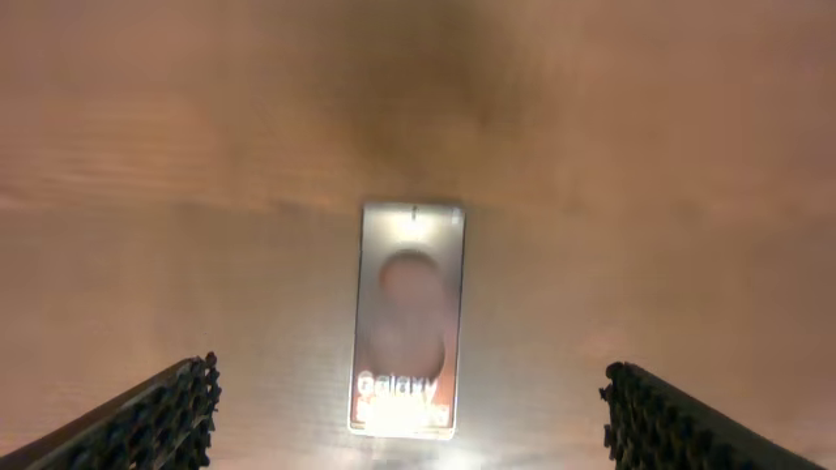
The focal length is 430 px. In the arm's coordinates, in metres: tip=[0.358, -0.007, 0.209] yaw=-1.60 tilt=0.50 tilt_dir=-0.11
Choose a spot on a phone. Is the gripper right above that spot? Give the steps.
Phone: pixel (409, 307)
Spot straight below the gripper: (406, 294)
Error right in the image ≈ 0.003 m
Error up in the image ≈ -0.010 m
Image right, in the arm's axes = (cos(yaw), sin(yaw)) = (cos(-1.60), sin(-1.60)) = (-0.029, -1.000)
Image up, in the arm's axes = (-sin(yaw), cos(yaw)) = (1.000, -0.029)
Move = error right × image right + error up × image up = 0.003 × (-0.029, -1.000) + (-0.010) × (1.000, -0.029) = (-0.010, -0.003) m
Goal = tip + move = (0.358, -0.007) + (-0.010, -0.003) = (0.348, -0.010) m
Distance to move = √((-0.010)² + (-0.003)²) = 0.010 m
Lined up (within 0.02 m)? 0.010 < 0.02, so yes
